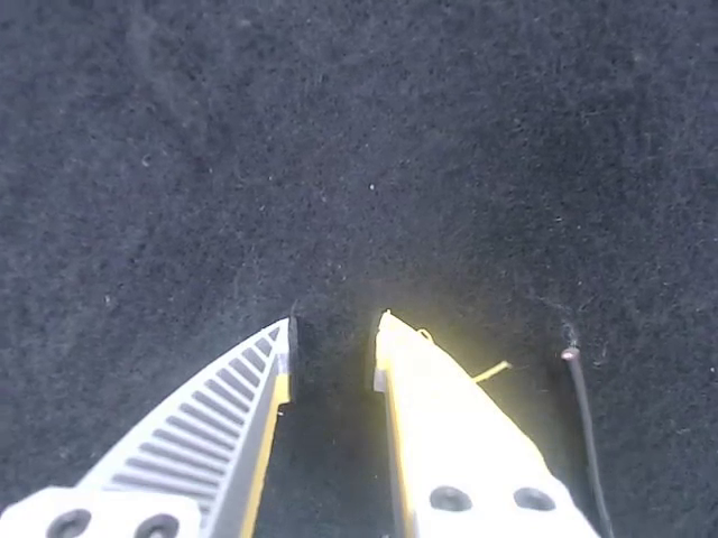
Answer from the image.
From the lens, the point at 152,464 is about 3.1 inches away.
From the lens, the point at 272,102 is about 4.5 inches away.
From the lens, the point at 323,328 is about 4.9 inches away.
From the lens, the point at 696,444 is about 5.8 inches away.
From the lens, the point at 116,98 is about 4.3 inches away.
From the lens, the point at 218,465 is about 3.2 inches away.
